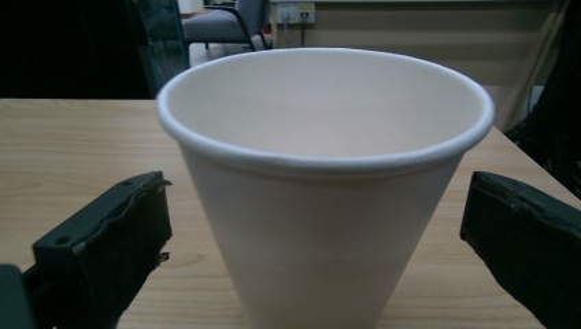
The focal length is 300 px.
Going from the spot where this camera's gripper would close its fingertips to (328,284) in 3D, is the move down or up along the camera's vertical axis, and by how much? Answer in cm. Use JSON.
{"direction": "down", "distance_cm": 2.6}

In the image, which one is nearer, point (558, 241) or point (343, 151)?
point (558, 241)

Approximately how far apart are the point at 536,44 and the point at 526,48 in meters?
0.034

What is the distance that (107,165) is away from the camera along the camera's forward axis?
0.255 m

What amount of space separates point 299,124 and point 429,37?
4.799ft

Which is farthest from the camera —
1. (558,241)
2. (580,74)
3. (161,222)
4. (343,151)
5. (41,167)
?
(580,74)

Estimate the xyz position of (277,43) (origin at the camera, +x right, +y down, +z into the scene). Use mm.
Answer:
(-56, -570, 1400)

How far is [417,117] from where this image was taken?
0.103 meters

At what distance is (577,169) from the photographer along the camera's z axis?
1.076m

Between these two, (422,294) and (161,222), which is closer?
(161,222)

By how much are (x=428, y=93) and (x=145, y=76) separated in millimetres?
1530

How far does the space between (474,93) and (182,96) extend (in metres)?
0.081

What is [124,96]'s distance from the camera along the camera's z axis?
4.558 feet

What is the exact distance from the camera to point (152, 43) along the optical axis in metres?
1.500

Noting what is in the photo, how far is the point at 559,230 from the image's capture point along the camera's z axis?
0.061 meters

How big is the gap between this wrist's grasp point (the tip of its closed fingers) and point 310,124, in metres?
0.030

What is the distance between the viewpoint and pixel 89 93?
1.304 metres

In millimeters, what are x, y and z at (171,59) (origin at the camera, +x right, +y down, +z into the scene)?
(-680, -606, 1718)

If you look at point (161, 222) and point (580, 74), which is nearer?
point (161, 222)

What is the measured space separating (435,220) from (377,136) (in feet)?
0.342

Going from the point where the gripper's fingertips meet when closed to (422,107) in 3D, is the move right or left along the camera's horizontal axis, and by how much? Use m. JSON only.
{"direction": "right", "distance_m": 0.036}

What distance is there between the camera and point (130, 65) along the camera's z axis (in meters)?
1.342

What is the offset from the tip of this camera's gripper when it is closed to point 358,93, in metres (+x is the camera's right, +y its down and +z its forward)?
(0.019, -0.035, 0.007)

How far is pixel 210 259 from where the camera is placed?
0.168 metres

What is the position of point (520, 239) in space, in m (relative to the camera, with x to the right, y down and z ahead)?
(0.053, 0.017, 0.069)

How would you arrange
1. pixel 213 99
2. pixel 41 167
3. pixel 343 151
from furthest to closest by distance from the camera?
pixel 41 167
pixel 343 151
pixel 213 99

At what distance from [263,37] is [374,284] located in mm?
3840
